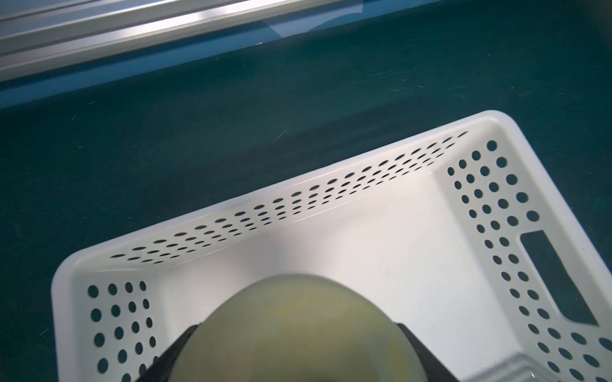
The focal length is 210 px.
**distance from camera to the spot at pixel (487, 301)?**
20.8 cm

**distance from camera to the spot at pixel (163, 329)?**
19.2 cm

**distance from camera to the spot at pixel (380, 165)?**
17.2 cm

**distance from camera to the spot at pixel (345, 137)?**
24.4 cm

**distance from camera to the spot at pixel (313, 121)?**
24.8 cm

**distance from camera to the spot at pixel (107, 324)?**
14.5 cm

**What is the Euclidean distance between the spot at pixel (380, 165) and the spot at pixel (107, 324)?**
22.4 cm

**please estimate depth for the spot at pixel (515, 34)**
27.8 cm

